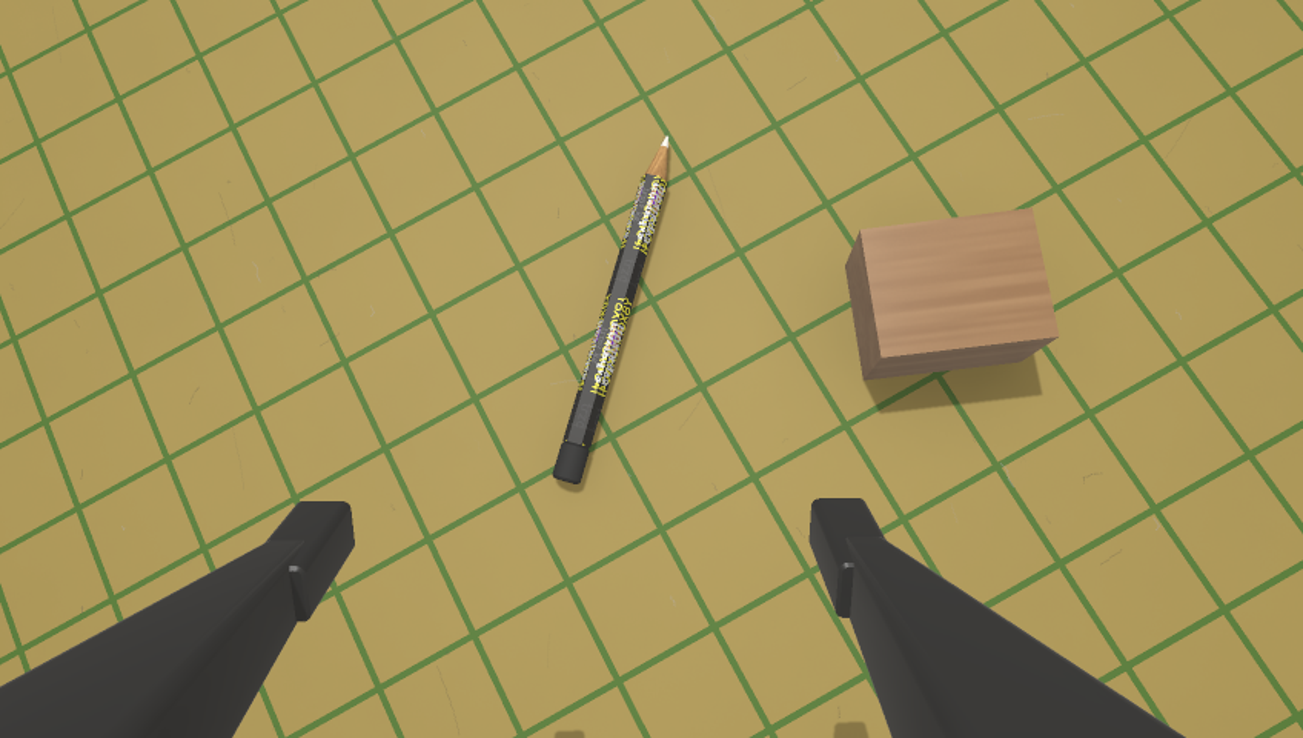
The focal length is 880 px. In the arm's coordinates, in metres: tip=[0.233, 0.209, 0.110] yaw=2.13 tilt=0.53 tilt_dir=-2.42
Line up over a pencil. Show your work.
Pencil: pixel (612, 322)
Going straight down, the gripper lands at: (656, 540)
Error right in the image ~ -0.016 m
Error up in the image ~ 0.081 m
Image right, in the arm's axes = (cos(yaw), sin(yaw)) = (cos(2.13), sin(2.13)) = (-0.531, 0.848)
Image up, in the arm's axes = (-sin(yaw), cos(yaw)) = (-0.848, -0.531)
Move = error right * image right + error up * image up = -0.016 * (-0.531, 0.848) + 0.081 * (-0.848, -0.531) = (-0.060, -0.057) m
New position = tip + move = (0.233, 0.209) + (-0.060, -0.057) = (0.173, 0.152) m
Length of the move = sqrt((-0.060)**2 + (-0.057)**2) = 0.083 m
Lined up before moving (within 0.02 m)? 0.083 >= 0.02, so no
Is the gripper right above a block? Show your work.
Block: pixel (950, 294)
Going straight down, the gripper lands at: (656, 540)
Error right in the image ~ 0.102 m
Error up in the image ~ 0.080 m
Image right, in the arm's axes = (cos(yaw), sin(yaw)) = (cos(2.13), sin(2.13)) = (-0.531, 0.848)
Image up, in the arm's axes = (-sin(yaw), cos(yaw)) = (-0.848, -0.531)
Move = error right * image right + error up * image up = 0.102 * (-0.531, 0.848) + 0.080 * (-0.848, -0.531) = (-0.122, 0.044) m
New position = tip + move = (0.233, 0.209) + (-0.122, 0.044) = (0.111, 0.253) m
Length of the move = sqrt((-0.122)**2 + 0.044**2) = 0.130 m
Lined up (within 0.02 m)? 0.130 >= 0.02, so no
